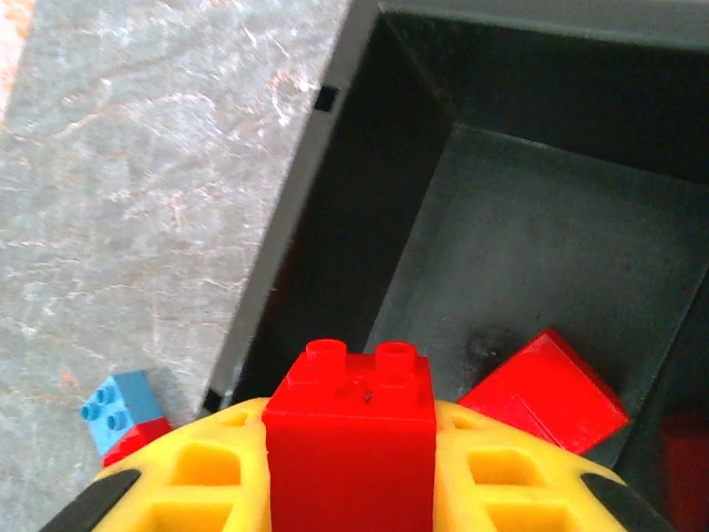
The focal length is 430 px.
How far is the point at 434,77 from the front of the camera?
0.135 metres

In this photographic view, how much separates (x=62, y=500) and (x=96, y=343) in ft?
0.339

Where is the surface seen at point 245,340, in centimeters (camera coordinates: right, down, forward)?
(-3.1, 2.2, 11.9)

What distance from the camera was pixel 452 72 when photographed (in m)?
0.127

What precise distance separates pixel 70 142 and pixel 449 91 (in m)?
0.284

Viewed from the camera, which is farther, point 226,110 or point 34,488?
point 34,488

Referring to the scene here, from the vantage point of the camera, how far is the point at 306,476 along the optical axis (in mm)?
75

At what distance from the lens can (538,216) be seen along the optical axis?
159 mm

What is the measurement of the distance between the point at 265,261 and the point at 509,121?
97mm

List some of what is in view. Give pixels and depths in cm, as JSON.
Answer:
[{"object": "red brick", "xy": [349, 411], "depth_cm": 7.4}]

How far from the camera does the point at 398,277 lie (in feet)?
0.593

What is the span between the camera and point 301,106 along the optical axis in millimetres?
215

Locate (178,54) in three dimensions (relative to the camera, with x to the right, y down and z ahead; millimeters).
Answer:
(-109, -125, 259)

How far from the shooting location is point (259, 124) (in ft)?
0.740

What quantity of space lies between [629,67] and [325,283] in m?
0.096

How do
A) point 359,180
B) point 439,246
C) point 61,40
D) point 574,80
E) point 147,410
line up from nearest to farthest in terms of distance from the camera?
point 574,80 < point 359,180 < point 439,246 < point 147,410 < point 61,40

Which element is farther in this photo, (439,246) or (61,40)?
(61,40)

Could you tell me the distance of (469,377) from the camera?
165 mm
